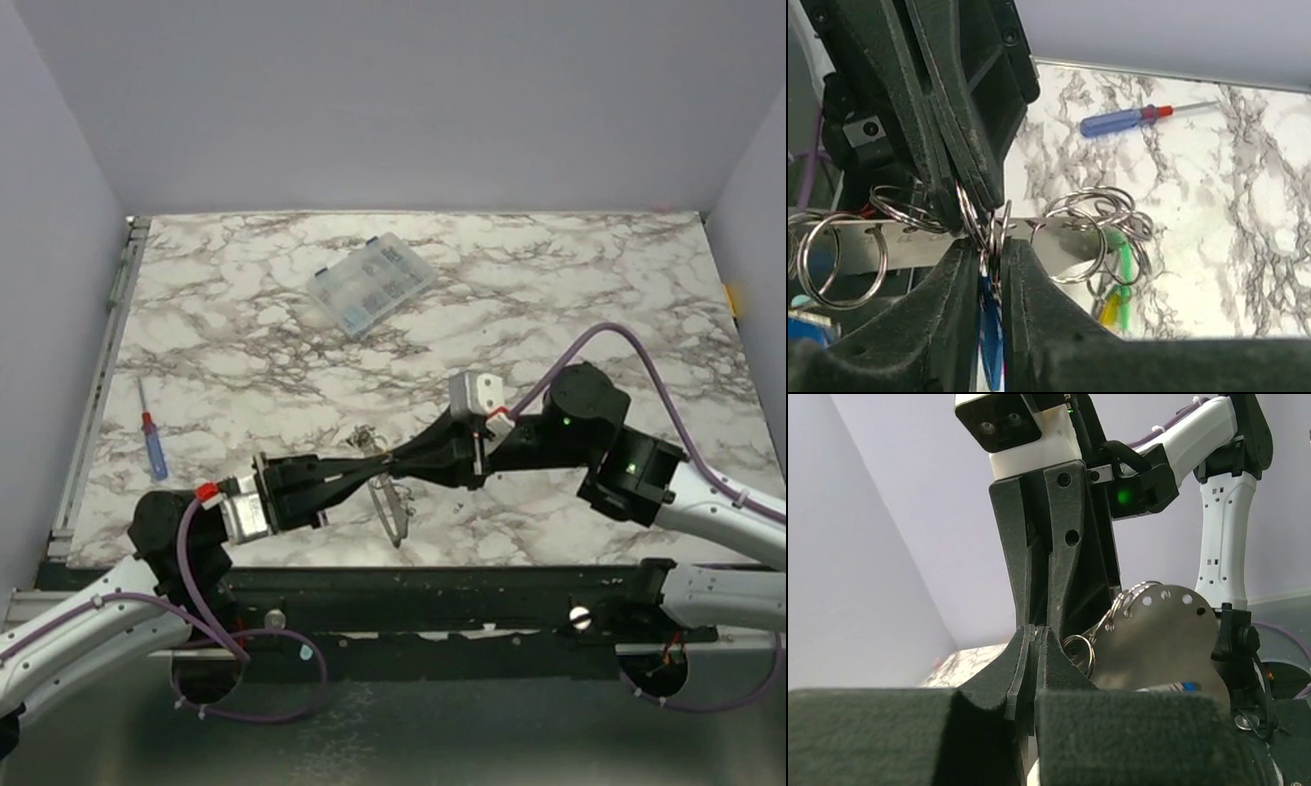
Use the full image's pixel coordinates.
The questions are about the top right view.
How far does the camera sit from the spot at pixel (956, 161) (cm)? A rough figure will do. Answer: 13 centimetres from the camera.
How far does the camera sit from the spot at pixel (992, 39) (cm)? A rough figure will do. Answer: 18 centimetres from the camera.
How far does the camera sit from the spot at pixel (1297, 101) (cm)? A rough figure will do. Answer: 71 centimetres from the camera.
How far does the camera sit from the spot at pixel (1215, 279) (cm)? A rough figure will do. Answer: 52 centimetres from the camera.
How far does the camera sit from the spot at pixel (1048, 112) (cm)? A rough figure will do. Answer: 63 centimetres from the camera.
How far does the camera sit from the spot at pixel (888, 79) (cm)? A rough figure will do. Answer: 14 centimetres from the camera.
